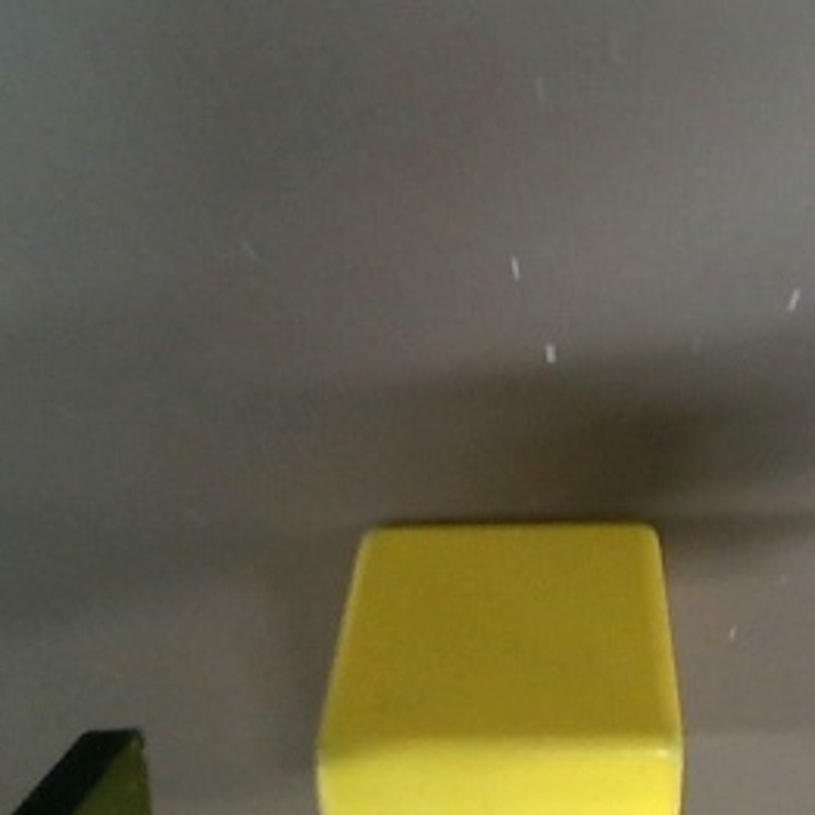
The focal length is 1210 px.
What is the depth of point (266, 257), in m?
0.188
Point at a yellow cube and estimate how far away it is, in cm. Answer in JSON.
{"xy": [498, 766], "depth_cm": 17.0}
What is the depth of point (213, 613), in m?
0.218
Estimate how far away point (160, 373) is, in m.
0.197
